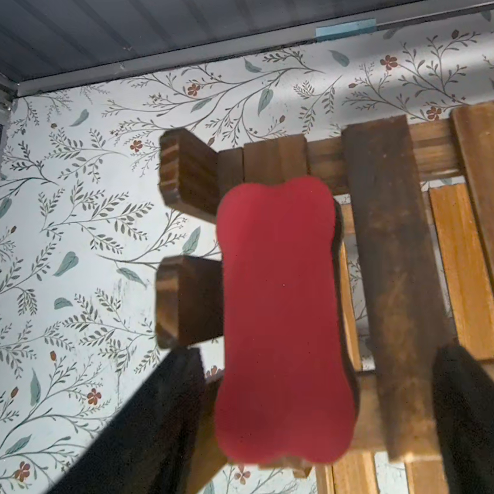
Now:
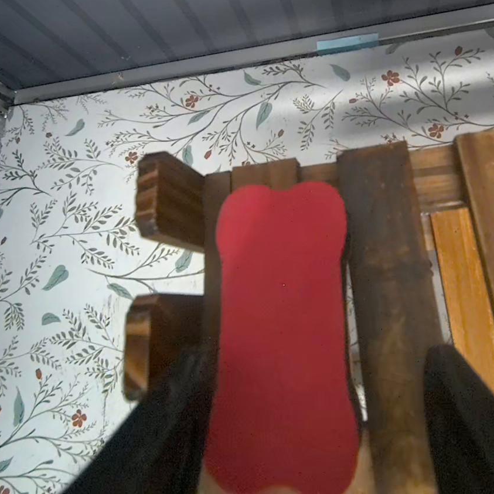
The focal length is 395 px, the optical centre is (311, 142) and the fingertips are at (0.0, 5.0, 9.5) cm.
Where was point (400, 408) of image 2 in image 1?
[404, 353]
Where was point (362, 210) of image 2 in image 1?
[365, 179]
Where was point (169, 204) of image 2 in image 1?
[189, 176]
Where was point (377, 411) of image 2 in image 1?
[383, 357]
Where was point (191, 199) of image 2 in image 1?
[207, 173]
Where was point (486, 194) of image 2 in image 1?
[479, 161]
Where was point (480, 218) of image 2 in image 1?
[474, 183]
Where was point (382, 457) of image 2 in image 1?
[389, 398]
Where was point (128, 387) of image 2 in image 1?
[161, 337]
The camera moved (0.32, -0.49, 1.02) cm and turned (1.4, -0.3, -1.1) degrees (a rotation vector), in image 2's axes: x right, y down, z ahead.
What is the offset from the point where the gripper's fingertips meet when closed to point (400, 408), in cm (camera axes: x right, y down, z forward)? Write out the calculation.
In image 1: (404, 353)
Lens distortion: small
Without the rotation = (404, 353) rotated by (-1.4, 0.3, 1.1) degrees = (403, 368)
Parallax in y = 368 − 408 = -40 px
Pixels from centre = 368 − 142 = 226 px
Depth = (focal length × move down − pixels from centre × move ahead) / parallax = (395 × (-0.49) − 226 × 1.02) / (-40) = (-193.55 − 230.52) / (-40) = -424.07 / (-40) = 10.6 cm
Right of the camera ≈ 2.4 cm
Down from the camera ≈ 6.7 cm
From the fingertips = (right, down, depth) − fingertips = (2.4, 6.7, 10.6) − (0.0, 5.0, 9.5) = (2.4, 1.7, 1.1) cm
Would closing now pinch that exact spot? no
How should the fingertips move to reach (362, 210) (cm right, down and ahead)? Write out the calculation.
In image 1: (365, 179)
Lens distortion: small, but non-square pixels can throw off triangulation
Estimated depth ≈ 12.7 cm
Right of the camera = (x − centre x) × depth / focal length = (362 − 311) × 12.7 / 395 = 1.6 cm
Down from the camera = (y − centre y) × depth / focal length = (210 − 142) × 12.7 / 395 = 2.2 cm
From the fingertips = (right, down, depth) − fingertips = (1.6, 2.2, 12.7) − (0.0, 5.0, 9.5) = (1.6, -2.8, 3.2) cm
Would closing now pinch that exact spot? no
